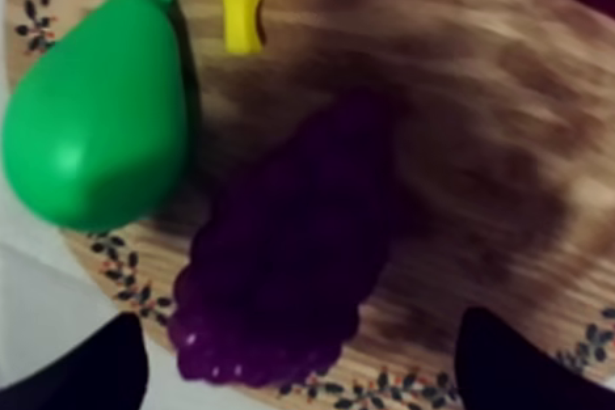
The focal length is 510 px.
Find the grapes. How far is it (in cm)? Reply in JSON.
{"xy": [286, 250], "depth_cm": 14.5}
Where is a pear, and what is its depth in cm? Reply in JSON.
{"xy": [96, 111], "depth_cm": 13.7}
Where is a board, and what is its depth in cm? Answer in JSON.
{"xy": [521, 139], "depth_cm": 16.0}
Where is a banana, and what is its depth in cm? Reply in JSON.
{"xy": [239, 3], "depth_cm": 14.9}
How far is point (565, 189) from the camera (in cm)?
16.2
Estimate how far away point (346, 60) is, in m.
0.16
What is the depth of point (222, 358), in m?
0.16
